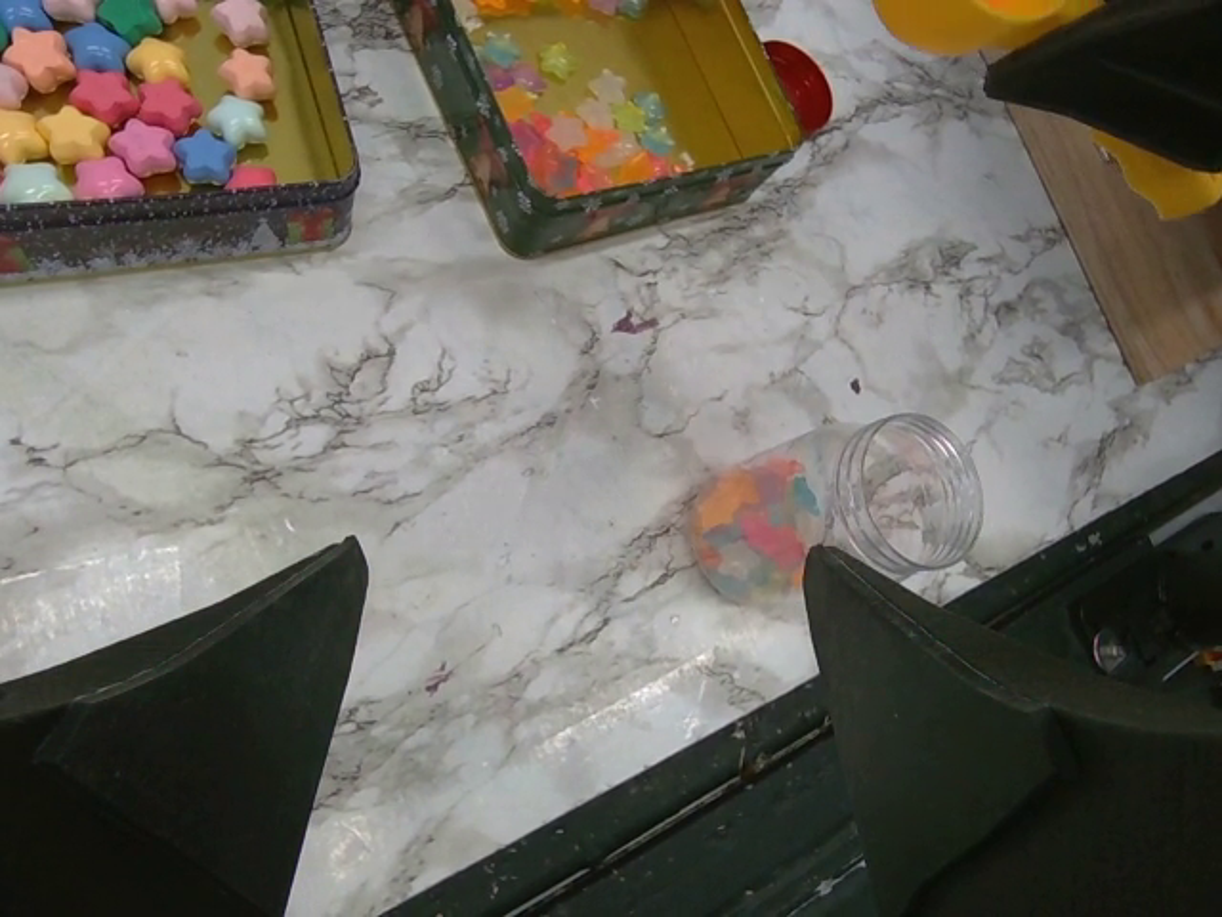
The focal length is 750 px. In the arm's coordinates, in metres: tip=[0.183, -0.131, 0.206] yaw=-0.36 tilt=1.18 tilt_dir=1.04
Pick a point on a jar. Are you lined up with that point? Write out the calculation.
Jar: pixel (888, 491)
Going straight down, the gripper lands at: (427, 625)
Error right in the picture ≈ 0.145 m
Error up in the picture ≈ 0.043 m
Picture right, in the arm's axes = (cos(yaw), sin(yaw)) = (cos(-0.36), sin(-0.36)) = (0.936, -0.352)
Picture up, in the arm's axes = (-sin(yaw), cos(yaw)) = (0.352, 0.936)
Move = error right × picture right + error up × picture up = 0.145 × (0.936, -0.352) + 0.043 × (0.352, 0.936) = (0.151, -0.011) m
Target = tip + move = (0.183, -0.131) + (0.151, -0.011) = (0.334, -0.142) m
Length of the move = √(0.151² + (-0.011)²) = 0.151 m
Lined up (within 0.02 m)? 0.151 ≥ 0.02, so no
